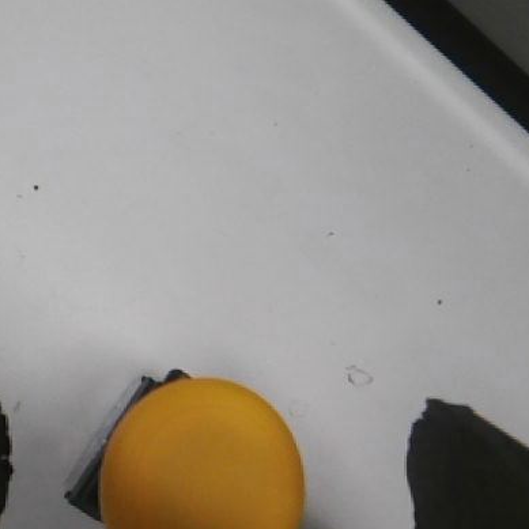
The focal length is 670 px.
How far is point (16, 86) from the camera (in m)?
0.201
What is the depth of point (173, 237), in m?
0.206
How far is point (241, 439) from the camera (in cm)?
12.4
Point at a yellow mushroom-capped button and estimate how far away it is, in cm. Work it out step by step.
Location: (201, 473)
Opposite edges: (101, 488), (303, 488)
Apparent span = 303 − 101 = 202 px
Real span ≈ 3.8 cm
Depth = focal length × real span / apparent span = 670 × 3.8 / 202 = 12.6 cm
